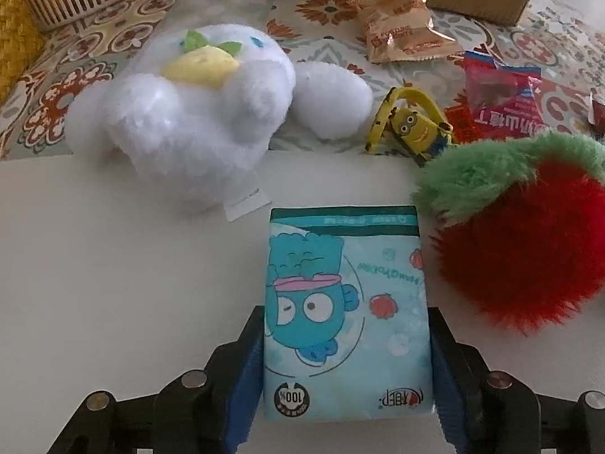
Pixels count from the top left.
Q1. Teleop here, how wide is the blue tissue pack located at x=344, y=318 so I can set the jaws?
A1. 49 mm.

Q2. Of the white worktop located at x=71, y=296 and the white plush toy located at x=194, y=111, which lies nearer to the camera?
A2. The white plush toy.

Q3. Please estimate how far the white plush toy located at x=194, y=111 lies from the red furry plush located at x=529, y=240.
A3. 109 mm.

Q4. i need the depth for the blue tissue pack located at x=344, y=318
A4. 99 mm.

